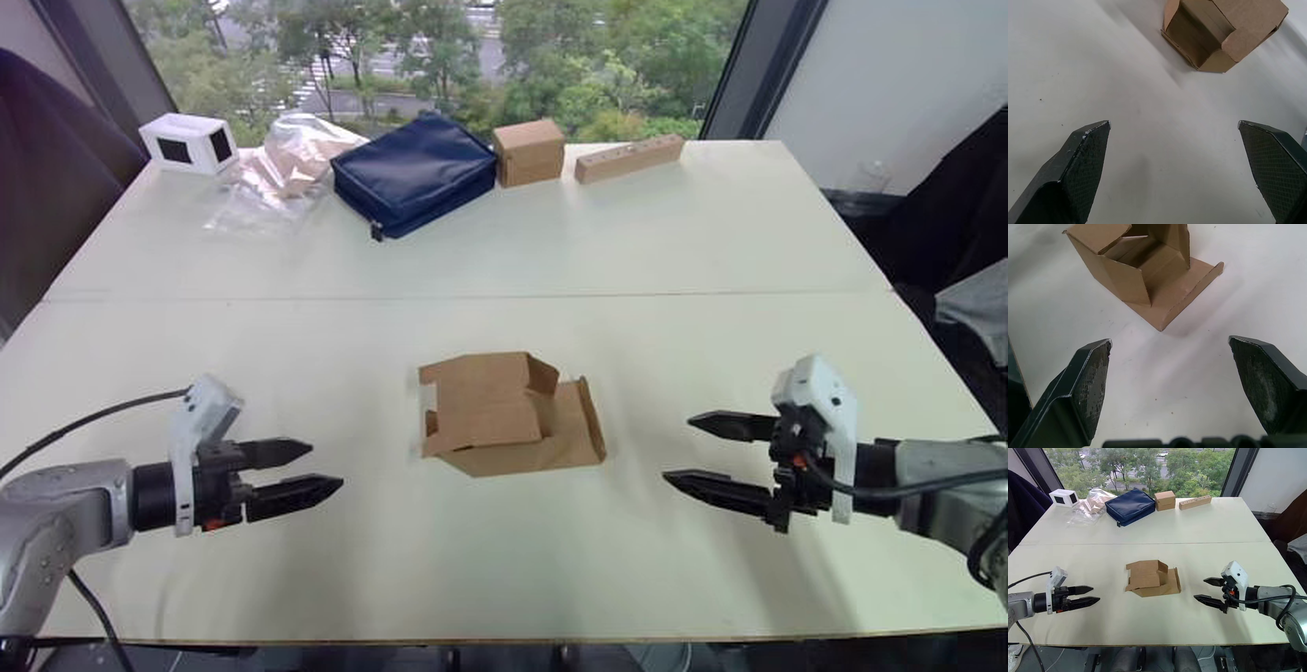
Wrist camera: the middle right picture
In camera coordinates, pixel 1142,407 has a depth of 14.1cm.
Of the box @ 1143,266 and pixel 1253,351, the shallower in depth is pixel 1253,351.
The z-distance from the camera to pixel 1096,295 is 21.8cm.
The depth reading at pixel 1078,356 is 7.2cm.
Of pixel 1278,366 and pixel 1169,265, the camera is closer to pixel 1278,366.
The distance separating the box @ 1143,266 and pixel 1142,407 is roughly 17.0cm.
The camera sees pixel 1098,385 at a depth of 8.0cm.
